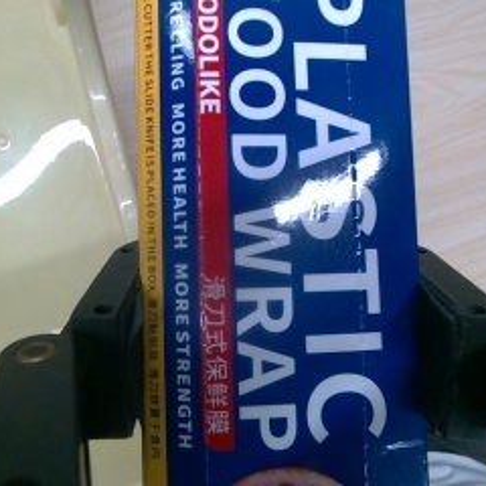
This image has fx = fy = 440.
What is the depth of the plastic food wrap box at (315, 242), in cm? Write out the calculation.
Real span ≈ 5.3 cm
Edge pixels: (140, 245), (415, 241)
Span in pixels = sqrt((415 - 140)^2 + (245 - 241)^2) = 275 px
Distance from the camera = focal length * real span / span in pixels = 440 * 5.3 / 275 = 8.5 cm
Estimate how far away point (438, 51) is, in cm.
37.3
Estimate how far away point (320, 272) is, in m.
0.08
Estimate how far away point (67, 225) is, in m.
0.33
